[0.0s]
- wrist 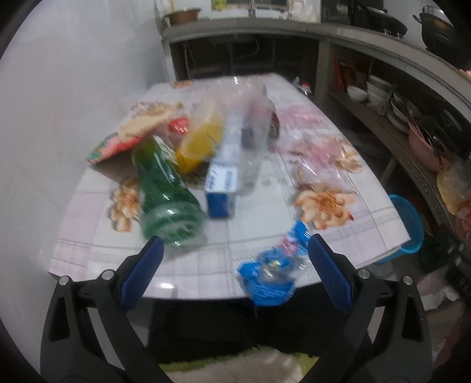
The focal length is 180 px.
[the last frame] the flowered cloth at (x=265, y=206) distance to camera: 23.5 centimetres
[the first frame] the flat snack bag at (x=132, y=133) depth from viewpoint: 24.4 centimetres
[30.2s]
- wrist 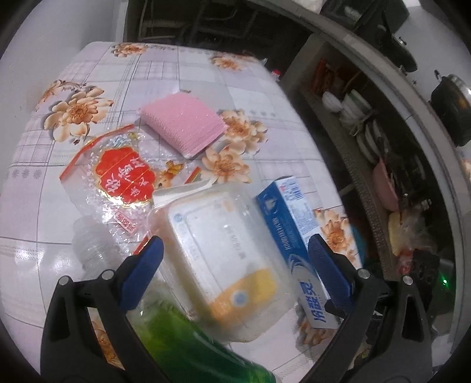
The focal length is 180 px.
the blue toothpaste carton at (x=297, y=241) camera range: 18.3 centimetres
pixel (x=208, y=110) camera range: 24.0 centimetres
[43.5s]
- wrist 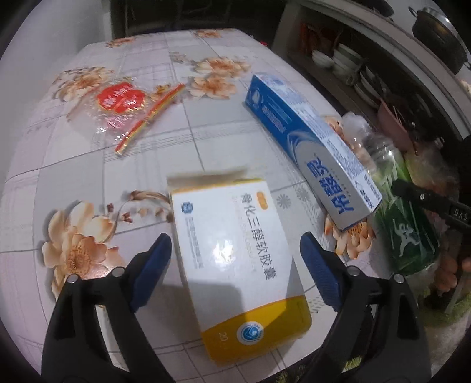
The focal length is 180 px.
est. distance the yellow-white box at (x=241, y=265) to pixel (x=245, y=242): 1.5 centimetres
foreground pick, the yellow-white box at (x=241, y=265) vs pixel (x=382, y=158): the yellow-white box at (x=241, y=265)
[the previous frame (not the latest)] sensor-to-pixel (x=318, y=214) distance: 26.4 centimetres
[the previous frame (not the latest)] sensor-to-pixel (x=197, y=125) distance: 22.0 centimetres
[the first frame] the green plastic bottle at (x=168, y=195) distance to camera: 16.7 centimetres
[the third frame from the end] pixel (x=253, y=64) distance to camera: 124.8 centimetres
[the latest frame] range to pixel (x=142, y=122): 16.5 centimetres
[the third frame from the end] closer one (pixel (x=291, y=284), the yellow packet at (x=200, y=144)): pixel (x=291, y=284)
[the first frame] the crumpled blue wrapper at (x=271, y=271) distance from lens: 14.8 centimetres
